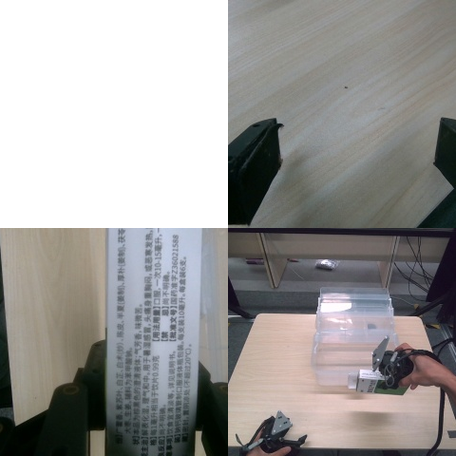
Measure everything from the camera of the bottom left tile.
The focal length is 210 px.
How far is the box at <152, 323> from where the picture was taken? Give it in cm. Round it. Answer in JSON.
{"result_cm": 7}
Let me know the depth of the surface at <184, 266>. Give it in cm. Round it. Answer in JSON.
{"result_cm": 6}
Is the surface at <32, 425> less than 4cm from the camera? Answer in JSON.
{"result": false}
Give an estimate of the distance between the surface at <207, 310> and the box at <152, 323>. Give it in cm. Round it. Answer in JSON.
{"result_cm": 24}
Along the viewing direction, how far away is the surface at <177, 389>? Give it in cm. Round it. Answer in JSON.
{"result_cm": 7}
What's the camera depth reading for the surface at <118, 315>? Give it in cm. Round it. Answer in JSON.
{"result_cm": 7}
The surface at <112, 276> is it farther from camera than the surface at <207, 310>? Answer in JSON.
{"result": false}
